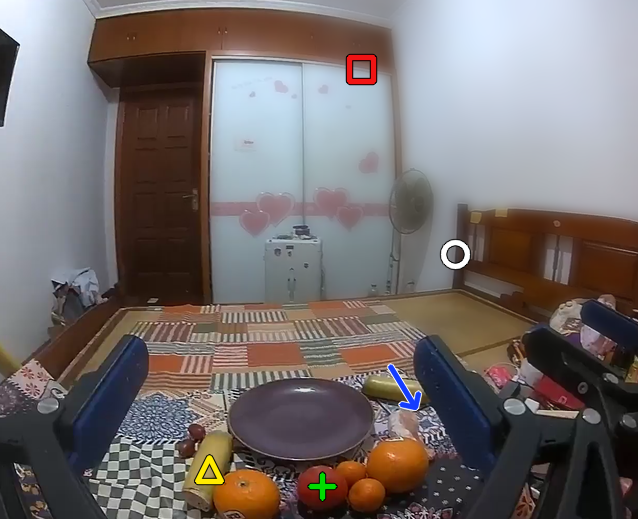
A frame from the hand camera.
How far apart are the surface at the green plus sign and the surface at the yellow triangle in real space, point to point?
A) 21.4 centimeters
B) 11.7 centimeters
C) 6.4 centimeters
B
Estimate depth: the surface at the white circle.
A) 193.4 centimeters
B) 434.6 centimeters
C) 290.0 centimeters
A
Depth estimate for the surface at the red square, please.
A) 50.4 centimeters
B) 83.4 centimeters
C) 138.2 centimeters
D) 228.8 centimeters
D
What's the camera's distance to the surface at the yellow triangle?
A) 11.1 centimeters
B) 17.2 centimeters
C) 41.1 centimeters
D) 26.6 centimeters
D
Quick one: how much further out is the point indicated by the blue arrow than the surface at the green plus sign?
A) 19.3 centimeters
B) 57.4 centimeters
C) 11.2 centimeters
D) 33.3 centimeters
A
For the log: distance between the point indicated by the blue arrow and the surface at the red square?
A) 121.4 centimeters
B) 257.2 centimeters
B
